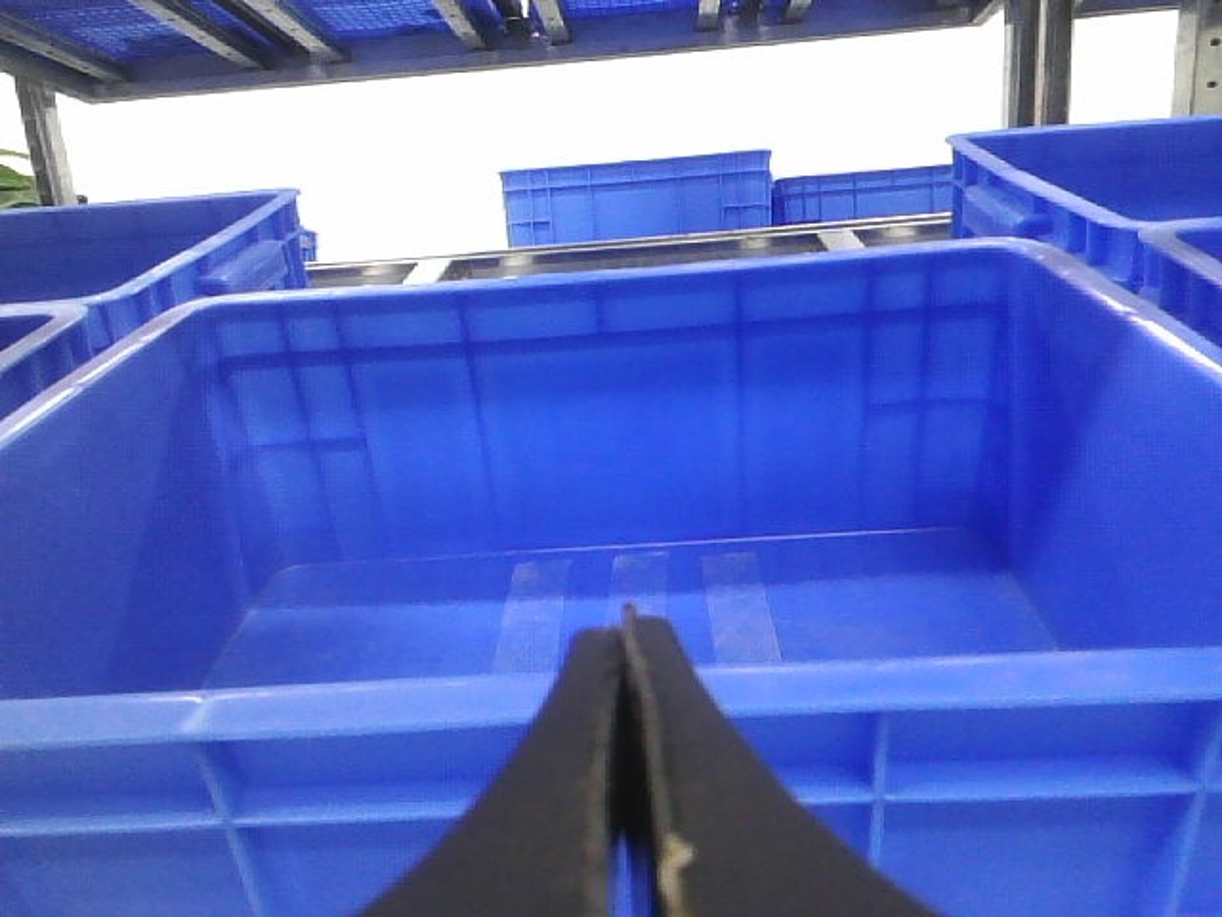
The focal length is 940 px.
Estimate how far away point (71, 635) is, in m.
0.359
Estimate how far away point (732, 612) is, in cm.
47.2
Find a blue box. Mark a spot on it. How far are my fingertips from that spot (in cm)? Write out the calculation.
Where the fingertips would meet: pixel (629, 694), depth ~ 11.7 cm
Blue box: pixel (715, 191), depth ~ 148.6 cm
Ahead = object depth - fingertip depth = 148.6 - 11.7 = 136.9 cm
Right of the fingertips ~ 17.0 cm
Down from the fingertips ~ -41.7 cm
Total distance = sqrt(ahead**2 + right**2 + down**2) = sqrt(136.9**2 + 17.0**2 + (-41.7)**2) = 144.1 cm
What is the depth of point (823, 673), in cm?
18.9
